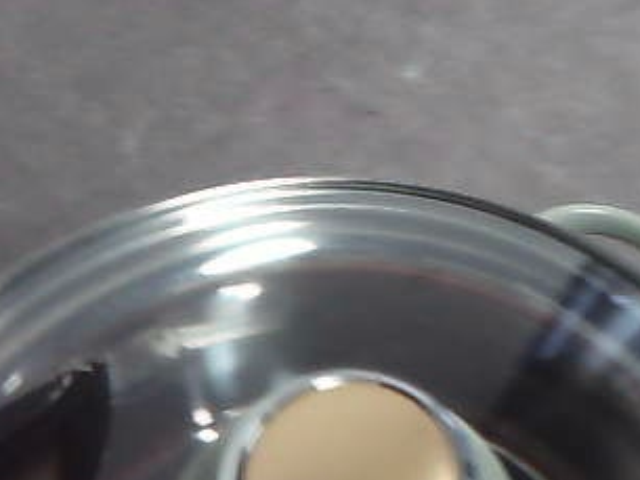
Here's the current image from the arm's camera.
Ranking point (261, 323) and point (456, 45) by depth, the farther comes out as point (456, 45).
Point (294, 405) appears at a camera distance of 0.184 meters.
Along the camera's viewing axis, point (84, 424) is 0.127 meters out.
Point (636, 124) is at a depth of 0.494 meters.
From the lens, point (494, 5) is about 0.557 meters away.
